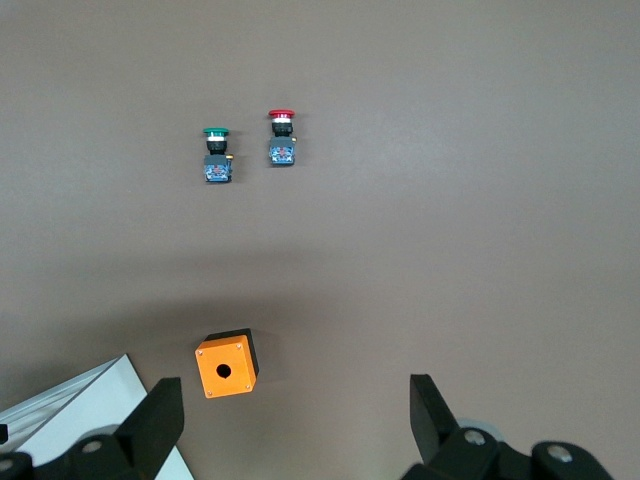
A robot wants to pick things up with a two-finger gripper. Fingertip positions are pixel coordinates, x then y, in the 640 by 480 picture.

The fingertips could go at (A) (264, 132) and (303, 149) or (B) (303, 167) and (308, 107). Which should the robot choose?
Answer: A

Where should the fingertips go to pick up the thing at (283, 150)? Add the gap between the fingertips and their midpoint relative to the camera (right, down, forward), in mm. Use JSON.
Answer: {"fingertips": [[265, 138], [302, 137]], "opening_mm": 56, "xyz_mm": [-58, -156, 585]}

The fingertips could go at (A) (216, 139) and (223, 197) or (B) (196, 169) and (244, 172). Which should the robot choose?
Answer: B

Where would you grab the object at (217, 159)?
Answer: [[202, 155], [240, 156]]

